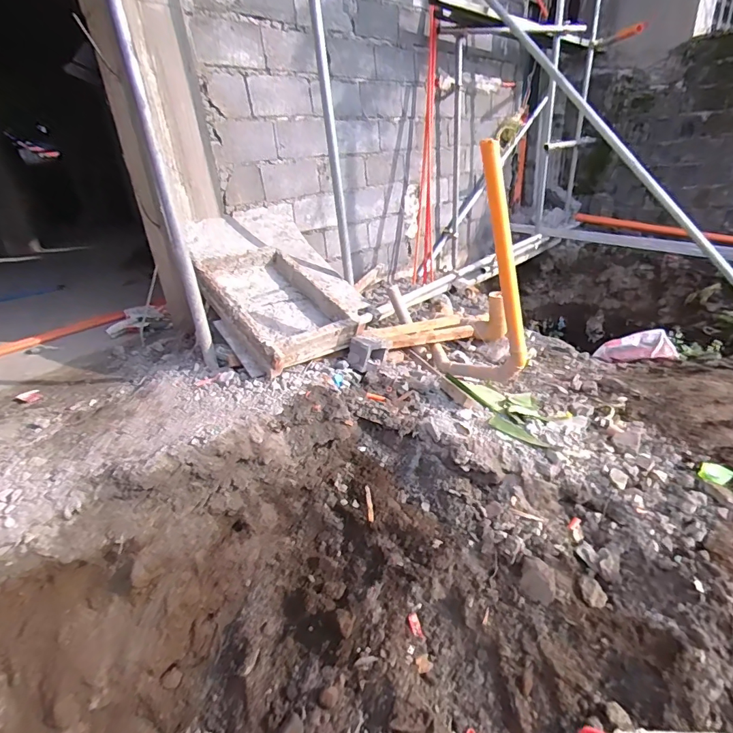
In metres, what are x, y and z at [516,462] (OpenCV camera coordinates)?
(0.528, 0.336, 1.529)

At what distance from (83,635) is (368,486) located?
876mm

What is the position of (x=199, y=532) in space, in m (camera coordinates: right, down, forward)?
(-0.473, 0.471, 1.236)

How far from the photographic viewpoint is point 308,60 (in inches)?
86.14

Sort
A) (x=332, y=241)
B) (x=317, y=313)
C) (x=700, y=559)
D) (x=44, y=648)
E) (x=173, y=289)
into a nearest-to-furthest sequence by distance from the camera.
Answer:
(x=44, y=648)
(x=700, y=559)
(x=317, y=313)
(x=173, y=289)
(x=332, y=241)

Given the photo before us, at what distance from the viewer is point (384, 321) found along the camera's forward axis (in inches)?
98.37

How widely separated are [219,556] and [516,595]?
894 mm

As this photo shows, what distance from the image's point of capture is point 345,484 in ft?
4.99

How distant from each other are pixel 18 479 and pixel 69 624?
1.313ft

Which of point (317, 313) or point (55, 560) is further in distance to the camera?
point (317, 313)

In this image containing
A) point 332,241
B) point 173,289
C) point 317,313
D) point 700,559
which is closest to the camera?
point 700,559

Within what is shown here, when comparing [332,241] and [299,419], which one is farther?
[332,241]

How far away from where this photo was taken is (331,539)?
4.695 feet

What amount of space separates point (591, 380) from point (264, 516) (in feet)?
5.45

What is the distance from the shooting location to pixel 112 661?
3.732ft

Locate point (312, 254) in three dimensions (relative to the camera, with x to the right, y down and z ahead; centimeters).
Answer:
(-28.3, -58.6, 227.4)

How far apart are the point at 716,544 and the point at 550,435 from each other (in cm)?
57.0

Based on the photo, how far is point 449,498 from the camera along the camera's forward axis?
1490 mm

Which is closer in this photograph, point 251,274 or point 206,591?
point 206,591

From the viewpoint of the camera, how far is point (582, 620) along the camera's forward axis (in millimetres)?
1247

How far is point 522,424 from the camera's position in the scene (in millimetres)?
1692

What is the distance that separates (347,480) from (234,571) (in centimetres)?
45.2

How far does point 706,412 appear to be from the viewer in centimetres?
171.0
